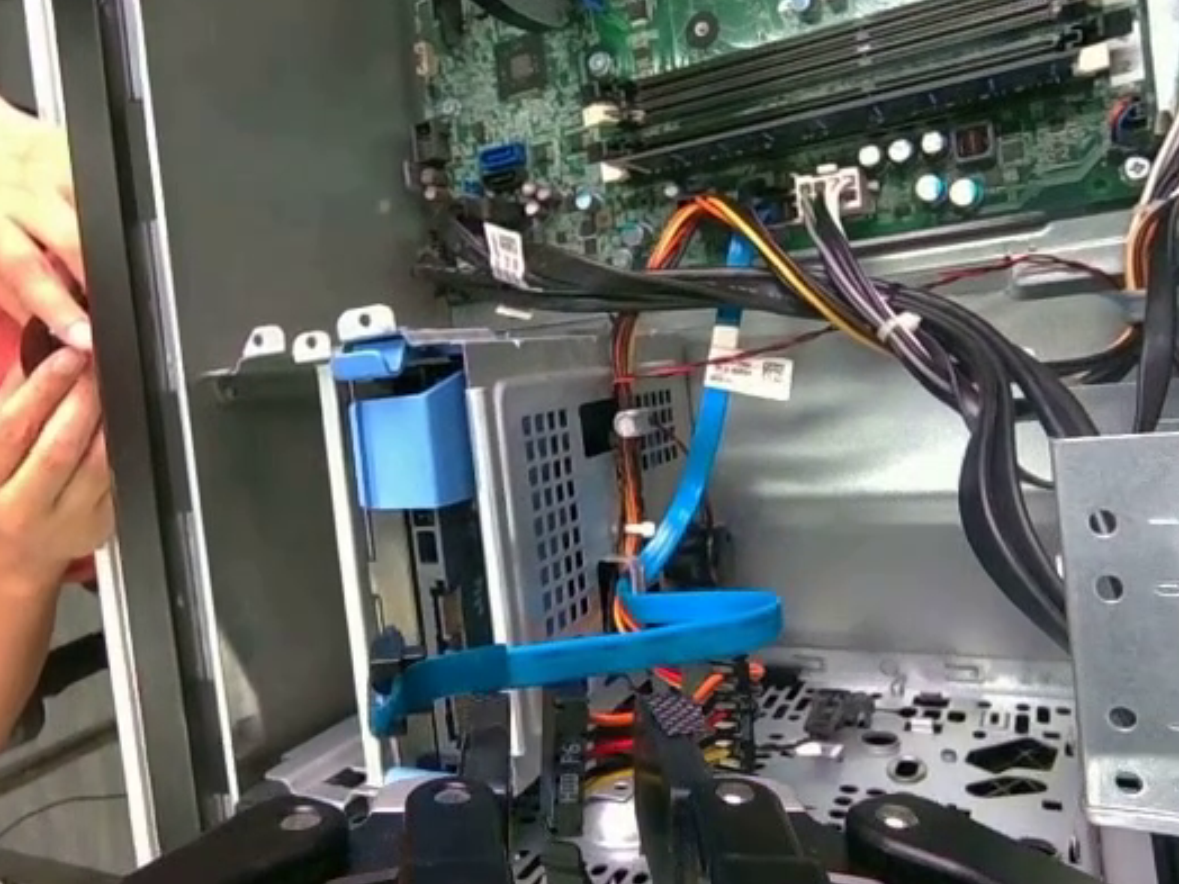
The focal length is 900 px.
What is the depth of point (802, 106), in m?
0.283
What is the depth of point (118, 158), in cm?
23.0
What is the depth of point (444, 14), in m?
0.351
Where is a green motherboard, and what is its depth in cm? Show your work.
Pixel: (781, 21)
Endpoints: (417, 52), (1141, 52)
Apparent size = 1141 - 417 = 724 px
Physical size ≈ 24.7 cm
Distance from the camera = focal length × physical size / apparent size = 900 × 24.7 / 724 = 30.7 cm
